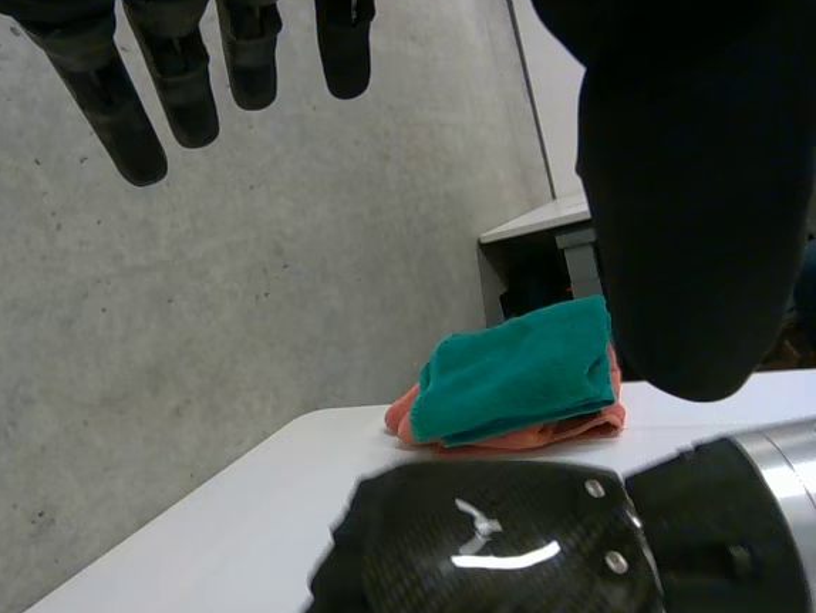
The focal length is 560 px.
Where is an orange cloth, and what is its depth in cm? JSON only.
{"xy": [603, 425], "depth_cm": 56.6}
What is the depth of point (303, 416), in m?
0.925
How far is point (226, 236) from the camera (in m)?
0.862
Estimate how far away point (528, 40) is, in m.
2.256
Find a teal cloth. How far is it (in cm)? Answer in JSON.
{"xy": [529, 370], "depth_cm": 53.2}
